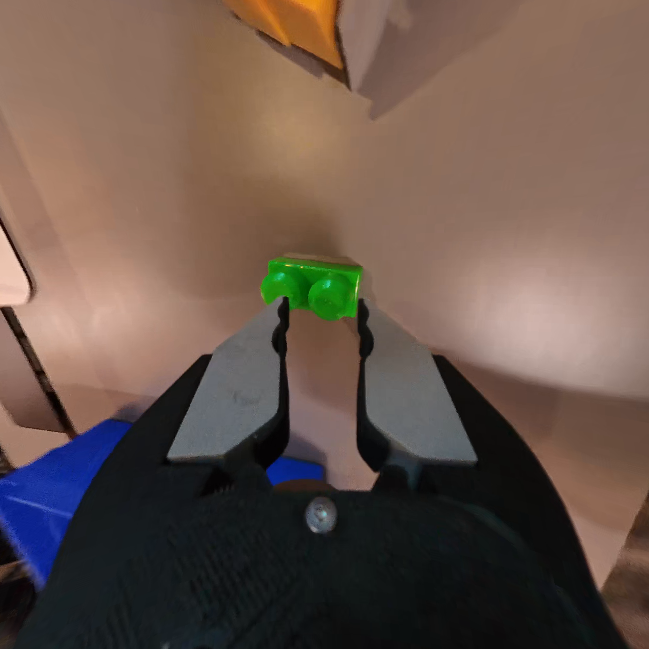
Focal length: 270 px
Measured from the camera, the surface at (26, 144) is 21 cm away.
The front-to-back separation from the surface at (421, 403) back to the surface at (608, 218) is 7 cm.
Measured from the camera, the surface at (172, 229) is 21 cm away.
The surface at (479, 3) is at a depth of 13 cm.
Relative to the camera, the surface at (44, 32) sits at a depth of 18 cm.
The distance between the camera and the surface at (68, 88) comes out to 19 cm.
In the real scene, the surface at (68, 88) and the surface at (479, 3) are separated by 26 cm, point to point.
